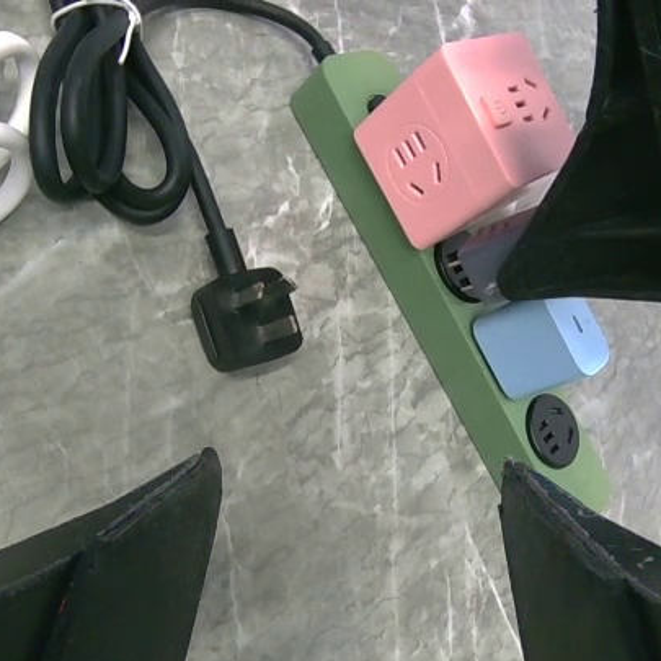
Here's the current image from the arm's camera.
Question: Suppose I rotate this shot 90° counterclockwise to make it portrait. Will the black plug at (243, 310) sit higher or lower in the frame than the blue charger at (544, 343)?
Answer: lower

Question: Making a two-panel strip of the blue charger at (544, 343) and the black plug at (243, 310) arranged as they are in the photo, which panel goes on the right, the blue charger at (544, 343) or the black plug at (243, 310)?
Answer: the blue charger

